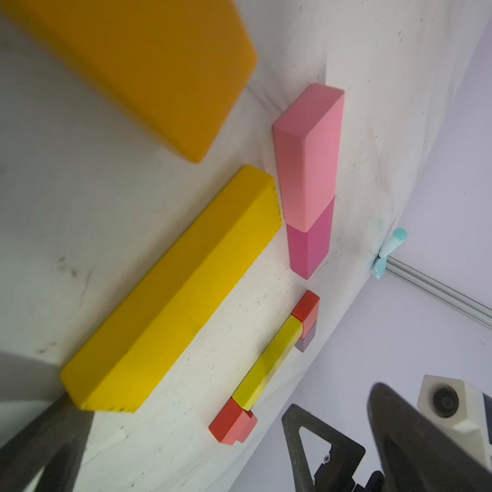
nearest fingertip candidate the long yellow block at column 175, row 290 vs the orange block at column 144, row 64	The long yellow block
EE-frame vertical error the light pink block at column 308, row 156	Up: 7 cm
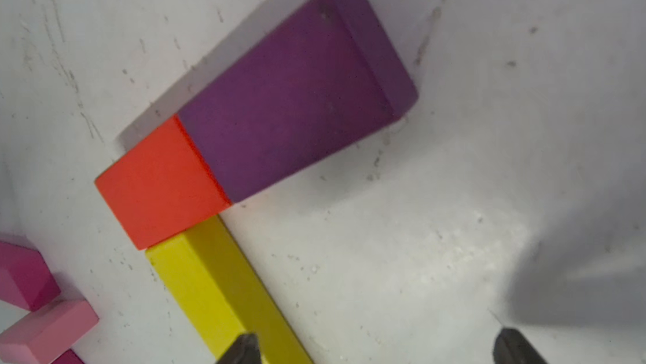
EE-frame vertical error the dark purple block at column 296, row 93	Up: 6 cm
